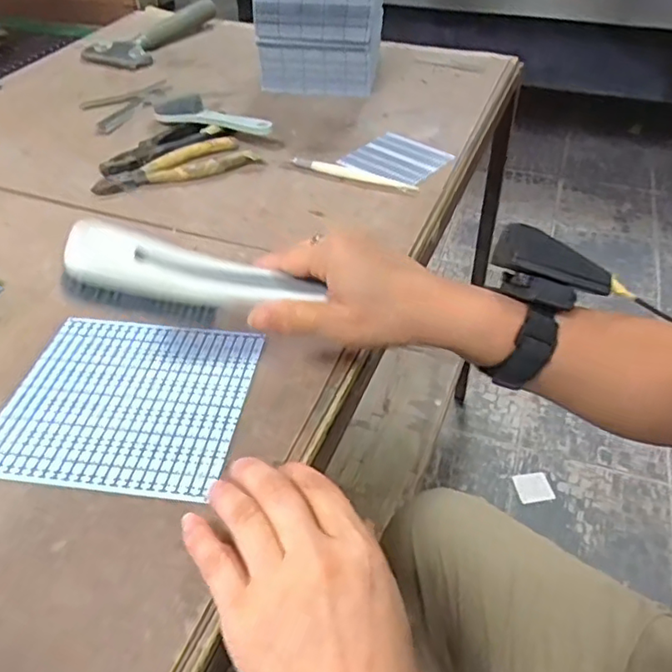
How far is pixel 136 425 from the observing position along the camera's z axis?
0.376 m

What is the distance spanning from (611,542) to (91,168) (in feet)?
3.561

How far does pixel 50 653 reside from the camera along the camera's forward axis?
0.283 metres

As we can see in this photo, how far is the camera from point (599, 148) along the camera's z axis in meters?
2.205

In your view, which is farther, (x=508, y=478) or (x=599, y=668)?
(x=508, y=478)

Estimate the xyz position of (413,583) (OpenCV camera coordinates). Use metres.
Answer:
(0.071, 0.227, 0.546)

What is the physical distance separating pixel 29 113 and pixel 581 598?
787 millimetres

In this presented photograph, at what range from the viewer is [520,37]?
5.916 feet

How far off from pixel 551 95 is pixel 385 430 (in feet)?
5.374

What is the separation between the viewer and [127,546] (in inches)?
12.62

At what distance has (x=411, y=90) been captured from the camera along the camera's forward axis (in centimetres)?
75.9

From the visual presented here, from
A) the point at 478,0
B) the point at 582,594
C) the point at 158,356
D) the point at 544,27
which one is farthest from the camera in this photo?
the point at 478,0

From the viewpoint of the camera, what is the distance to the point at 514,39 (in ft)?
5.954

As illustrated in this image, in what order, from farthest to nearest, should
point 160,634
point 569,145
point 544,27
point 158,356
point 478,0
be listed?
1. point 569,145
2. point 478,0
3. point 544,27
4. point 158,356
5. point 160,634

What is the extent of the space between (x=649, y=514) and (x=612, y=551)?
13.6 cm

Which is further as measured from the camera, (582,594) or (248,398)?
(582,594)

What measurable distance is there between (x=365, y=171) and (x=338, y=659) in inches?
18.56

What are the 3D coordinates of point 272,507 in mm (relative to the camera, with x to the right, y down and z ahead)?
(-29, 79, 275)

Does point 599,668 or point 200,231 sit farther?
point 200,231

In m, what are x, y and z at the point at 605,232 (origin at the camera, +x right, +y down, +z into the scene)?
(0.824, -0.317, 1.795)

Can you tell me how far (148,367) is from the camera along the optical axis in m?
0.413

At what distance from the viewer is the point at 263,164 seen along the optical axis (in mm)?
626

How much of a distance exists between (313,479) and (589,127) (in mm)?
2331
